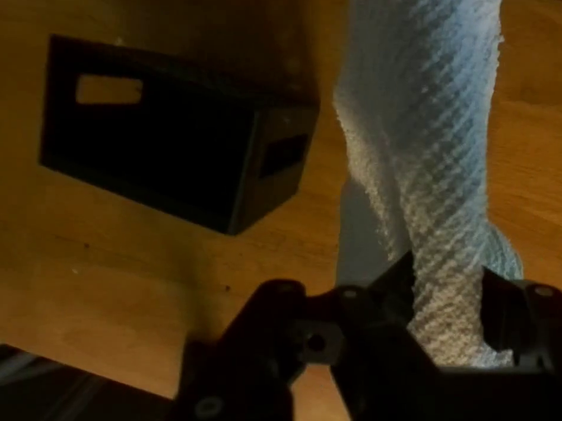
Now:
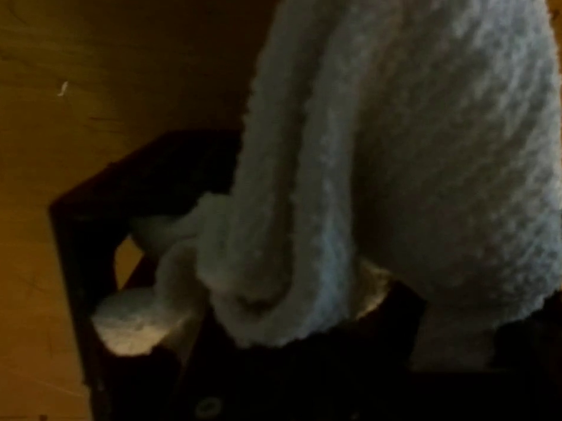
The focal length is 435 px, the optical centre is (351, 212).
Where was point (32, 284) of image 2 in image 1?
hidden
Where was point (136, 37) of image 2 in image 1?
[161, 11]
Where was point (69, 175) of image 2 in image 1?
[119, 88]
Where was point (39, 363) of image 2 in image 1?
[90, 204]
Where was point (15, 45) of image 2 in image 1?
[103, 12]
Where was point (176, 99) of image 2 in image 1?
[178, 50]
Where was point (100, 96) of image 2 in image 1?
[139, 44]
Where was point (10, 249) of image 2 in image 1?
hidden
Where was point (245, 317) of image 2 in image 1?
moved
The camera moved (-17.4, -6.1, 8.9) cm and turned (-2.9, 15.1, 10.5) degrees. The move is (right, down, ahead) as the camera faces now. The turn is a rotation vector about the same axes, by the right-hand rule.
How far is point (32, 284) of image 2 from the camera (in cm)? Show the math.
In image 1: hidden, so can't triangulate
Estimated depth ≈ 24.3 cm
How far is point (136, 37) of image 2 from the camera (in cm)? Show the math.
In image 1: (161, 11)
Lens distortion: small
Without the rotation = (161, 11) rotated by (2.9, -15.1, -10.5) degrees = (-52, 1)
Parallax in x = -52 − 136 = -188 px
Pixels from centre = -52 − 351 = -403 px
Depth = (focal length × move right − pixels from centre × move ahead) ÷ parallax = (435 × (-17.4) − (-403) × 8.9) ÷ (-188) = (-7569 − (-3586.7)) ÷ (-188) = -3982.3 ÷ (-188) = 21.2 cm
